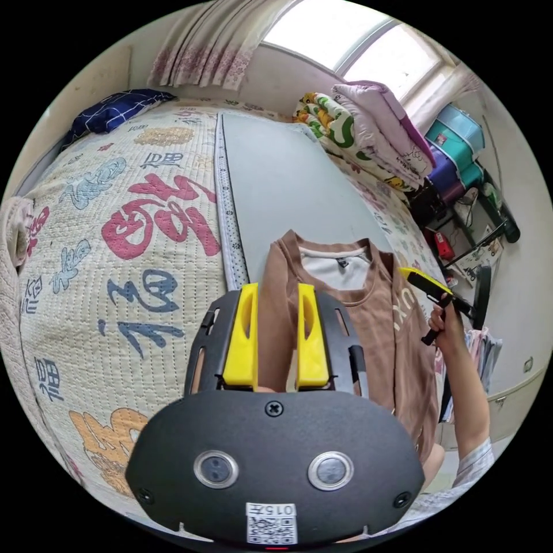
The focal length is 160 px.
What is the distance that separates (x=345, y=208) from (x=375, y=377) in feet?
1.80

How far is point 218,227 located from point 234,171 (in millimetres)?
201

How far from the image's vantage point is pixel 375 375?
0.29 metres

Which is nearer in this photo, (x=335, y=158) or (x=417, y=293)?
(x=417, y=293)

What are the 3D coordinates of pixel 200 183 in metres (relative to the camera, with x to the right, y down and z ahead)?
(-0.193, -0.245, 0.331)

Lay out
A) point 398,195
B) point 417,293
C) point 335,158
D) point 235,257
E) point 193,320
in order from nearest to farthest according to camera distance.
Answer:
point 193,320 → point 235,257 → point 417,293 → point 335,158 → point 398,195

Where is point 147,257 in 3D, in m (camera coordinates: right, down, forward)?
(-0.223, -0.042, 0.220)

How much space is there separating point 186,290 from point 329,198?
1.736ft

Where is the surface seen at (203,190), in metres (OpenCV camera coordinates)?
(-0.179, -0.219, 0.326)

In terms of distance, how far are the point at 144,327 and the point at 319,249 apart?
0.38 meters

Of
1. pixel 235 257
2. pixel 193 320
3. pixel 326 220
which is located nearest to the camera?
pixel 193 320

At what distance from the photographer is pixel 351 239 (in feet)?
1.48

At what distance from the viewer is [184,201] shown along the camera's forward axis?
29.2cm

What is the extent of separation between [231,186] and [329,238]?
0.918 feet

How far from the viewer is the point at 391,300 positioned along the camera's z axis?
0.40 meters

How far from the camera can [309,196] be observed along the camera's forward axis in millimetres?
459

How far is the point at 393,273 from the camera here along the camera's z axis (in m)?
0.43

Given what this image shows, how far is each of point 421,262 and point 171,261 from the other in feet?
4.11

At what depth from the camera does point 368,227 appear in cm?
55.1

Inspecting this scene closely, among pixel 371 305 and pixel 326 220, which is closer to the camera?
pixel 371 305

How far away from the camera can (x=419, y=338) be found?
0.40 m

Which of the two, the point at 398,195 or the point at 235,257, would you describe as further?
the point at 398,195

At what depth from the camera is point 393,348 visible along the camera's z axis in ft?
1.11
